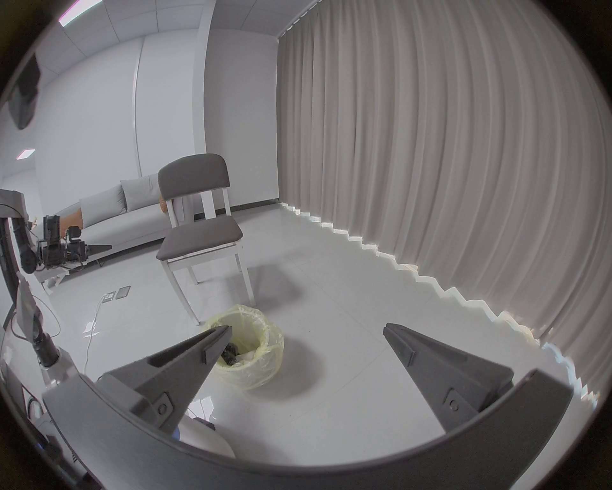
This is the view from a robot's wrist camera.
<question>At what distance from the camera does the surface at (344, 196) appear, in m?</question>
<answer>1.578 meters, roughly.</answer>
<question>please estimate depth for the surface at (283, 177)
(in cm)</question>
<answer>Roughly 243.9 centimeters.</answer>
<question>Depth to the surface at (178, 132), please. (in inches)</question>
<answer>Somewhere near 57.3 inches.</answer>
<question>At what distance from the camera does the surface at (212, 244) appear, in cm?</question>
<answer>61.0 centimeters.</answer>
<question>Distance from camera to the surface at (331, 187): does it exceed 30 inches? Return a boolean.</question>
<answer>true</answer>
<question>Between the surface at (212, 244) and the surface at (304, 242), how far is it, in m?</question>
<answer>Estimated: 1.029 meters.</answer>
